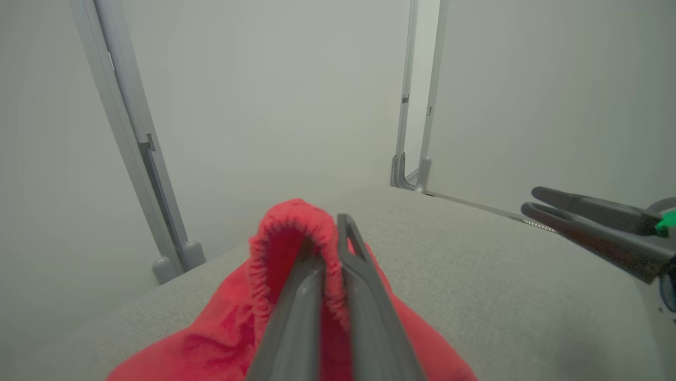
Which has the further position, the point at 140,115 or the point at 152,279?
the point at 152,279

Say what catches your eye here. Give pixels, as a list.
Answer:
- garment (237,328)

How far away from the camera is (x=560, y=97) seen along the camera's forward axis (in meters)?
0.78

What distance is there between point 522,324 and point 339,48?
82.7 cm

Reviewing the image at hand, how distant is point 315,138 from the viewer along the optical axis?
0.84 meters

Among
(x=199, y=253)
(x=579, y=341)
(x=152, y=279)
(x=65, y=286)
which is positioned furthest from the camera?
(x=199, y=253)

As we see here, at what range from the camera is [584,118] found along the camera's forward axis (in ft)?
2.46

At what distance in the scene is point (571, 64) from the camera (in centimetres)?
73.0

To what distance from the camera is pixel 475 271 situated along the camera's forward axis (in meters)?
0.34

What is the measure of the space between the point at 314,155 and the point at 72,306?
26.65 inches

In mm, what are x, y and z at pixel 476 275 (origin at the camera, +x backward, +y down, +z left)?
(-333, 94, -179)

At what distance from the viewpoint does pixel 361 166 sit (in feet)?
3.56

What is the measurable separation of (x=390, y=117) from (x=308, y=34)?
0.54 m

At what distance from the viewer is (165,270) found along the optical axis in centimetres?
58.4

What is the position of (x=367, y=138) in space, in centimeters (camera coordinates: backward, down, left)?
(-105.6, -25.9, -11.9)

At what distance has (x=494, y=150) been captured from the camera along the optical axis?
3.144ft

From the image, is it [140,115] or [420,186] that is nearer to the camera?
[140,115]

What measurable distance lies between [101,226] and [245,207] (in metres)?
0.32
